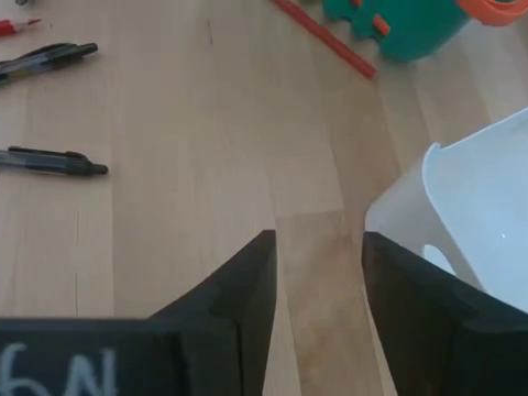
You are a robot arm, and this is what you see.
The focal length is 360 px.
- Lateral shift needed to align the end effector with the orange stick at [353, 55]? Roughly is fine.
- Close to 4 cm right.
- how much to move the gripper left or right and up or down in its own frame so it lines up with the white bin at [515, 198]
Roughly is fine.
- In the tool frame, pointing the fingers straight at the white bin at [515, 198] calls for a shift of 16 cm right and 4 cm down.
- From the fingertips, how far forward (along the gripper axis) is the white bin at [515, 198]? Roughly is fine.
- It's 15 cm.
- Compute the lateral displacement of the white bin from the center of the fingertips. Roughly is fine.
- Around 16 cm right.
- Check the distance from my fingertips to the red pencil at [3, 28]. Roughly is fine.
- Looks like 25 cm.
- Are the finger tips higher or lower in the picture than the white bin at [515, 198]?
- In the picture, the finger tips appear lower than the white bin at [515, 198].
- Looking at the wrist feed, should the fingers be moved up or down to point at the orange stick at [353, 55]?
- Go up to aim at the orange stick at [353, 55].
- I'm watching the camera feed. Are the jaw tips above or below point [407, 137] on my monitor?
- In the image, the jaw tips are below point [407, 137].
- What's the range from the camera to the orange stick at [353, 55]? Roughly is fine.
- That's 27 cm.
